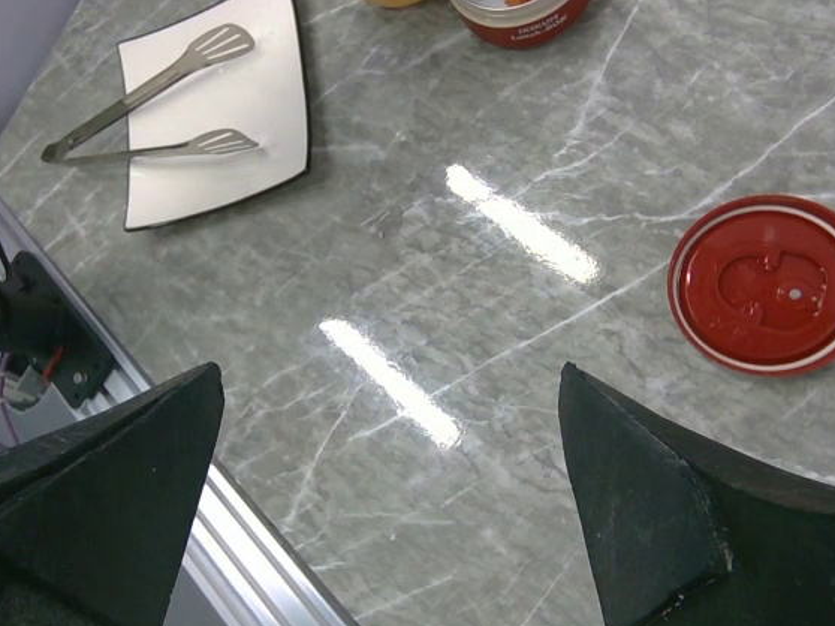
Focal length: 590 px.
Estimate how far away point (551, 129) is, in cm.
45.7
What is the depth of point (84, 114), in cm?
66.6
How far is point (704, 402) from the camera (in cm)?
39.4
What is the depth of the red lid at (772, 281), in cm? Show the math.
Physical size ≈ 11.8 cm
Edges: (772, 195), (772, 375)
Size in pixels = 375 − 195 = 180 px
Distance from the camera = focal length × physical size ÷ size in pixels = 590 × 11.8 ÷ 180 = 38.7 cm
